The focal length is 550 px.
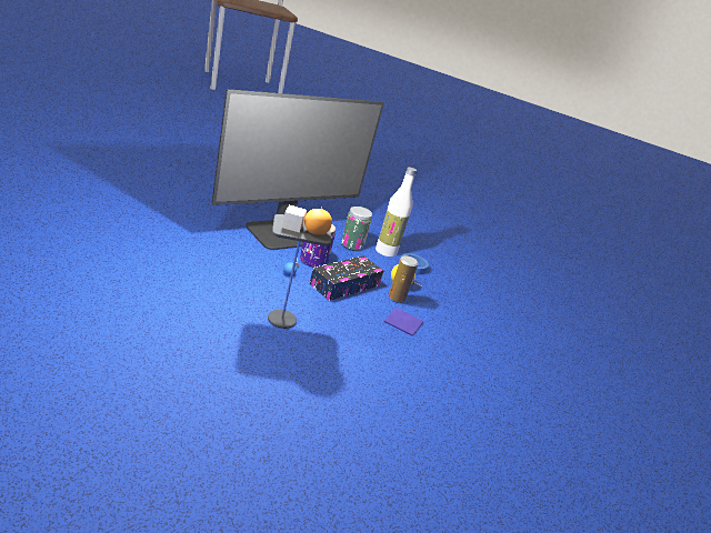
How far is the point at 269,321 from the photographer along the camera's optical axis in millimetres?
1378

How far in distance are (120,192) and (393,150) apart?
1.545 metres

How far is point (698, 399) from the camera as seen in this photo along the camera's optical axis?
1.561m

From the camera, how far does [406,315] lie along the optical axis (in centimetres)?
155.2

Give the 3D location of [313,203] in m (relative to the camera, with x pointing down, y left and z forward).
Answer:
(-0.236, 0.157, 2.071)

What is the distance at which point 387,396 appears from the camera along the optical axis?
1.249 m

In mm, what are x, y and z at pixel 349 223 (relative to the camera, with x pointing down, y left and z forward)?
(-139, 20, 1782)

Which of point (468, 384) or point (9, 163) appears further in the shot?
point (9, 163)

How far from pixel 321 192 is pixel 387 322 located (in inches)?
20.74

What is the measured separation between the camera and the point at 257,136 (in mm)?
1540

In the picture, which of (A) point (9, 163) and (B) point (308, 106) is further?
(A) point (9, 163)

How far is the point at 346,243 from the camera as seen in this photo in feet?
5.943

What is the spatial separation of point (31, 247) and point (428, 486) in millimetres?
1132

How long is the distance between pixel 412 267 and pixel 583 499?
2.311 ft

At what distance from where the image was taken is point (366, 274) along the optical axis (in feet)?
5.210

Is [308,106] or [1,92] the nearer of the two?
[308,106]

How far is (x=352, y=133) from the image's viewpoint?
173.6cm
